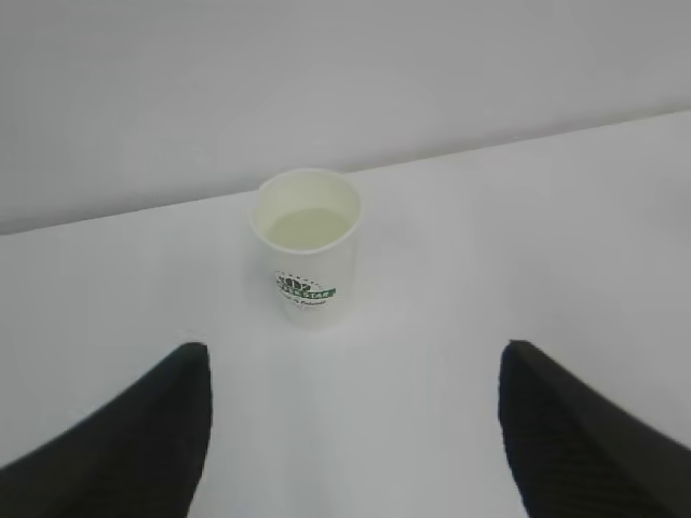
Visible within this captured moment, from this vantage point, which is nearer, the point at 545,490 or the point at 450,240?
the point at 545,490

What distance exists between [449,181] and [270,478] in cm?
34.1

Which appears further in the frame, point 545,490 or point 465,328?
point 465,328

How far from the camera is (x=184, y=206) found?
0.556m

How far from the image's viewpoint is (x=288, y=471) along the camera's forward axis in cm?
36.3

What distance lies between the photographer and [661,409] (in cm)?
38.2

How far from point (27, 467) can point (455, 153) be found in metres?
0.564

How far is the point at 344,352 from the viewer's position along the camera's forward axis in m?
0.426

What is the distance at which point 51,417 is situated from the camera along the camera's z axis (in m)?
0.399

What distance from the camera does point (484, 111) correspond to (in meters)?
0.592

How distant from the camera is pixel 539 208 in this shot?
1.733ft

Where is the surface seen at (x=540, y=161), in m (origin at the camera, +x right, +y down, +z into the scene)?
(0.211, -0.087, 0.579)

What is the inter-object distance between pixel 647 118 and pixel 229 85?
0.510 metres

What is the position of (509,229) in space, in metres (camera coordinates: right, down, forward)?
(0.157, -0.012, 0.511)

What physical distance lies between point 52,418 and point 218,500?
147mm

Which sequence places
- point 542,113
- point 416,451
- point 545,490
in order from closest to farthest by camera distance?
point 545,490 < point 416,451 < point 542,113

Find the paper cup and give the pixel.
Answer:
(307, 247)

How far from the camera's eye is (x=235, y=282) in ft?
1.578
